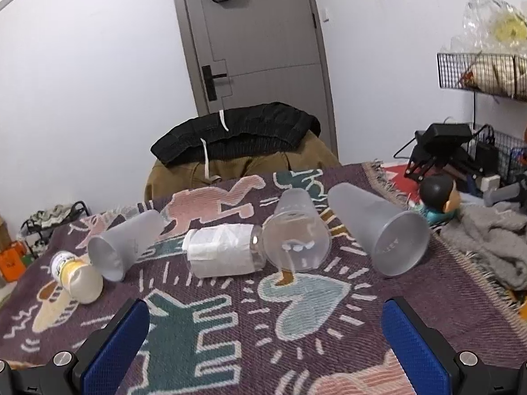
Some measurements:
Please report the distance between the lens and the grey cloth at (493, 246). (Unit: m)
0.268 metres

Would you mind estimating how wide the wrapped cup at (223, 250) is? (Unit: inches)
2.8 inches

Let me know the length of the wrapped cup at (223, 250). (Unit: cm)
10.1 centimetres

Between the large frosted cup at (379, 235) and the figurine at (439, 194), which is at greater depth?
The figurine

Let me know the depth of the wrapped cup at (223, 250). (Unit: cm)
34.3 centimetres

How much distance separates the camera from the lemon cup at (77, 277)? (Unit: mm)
340 millimetres

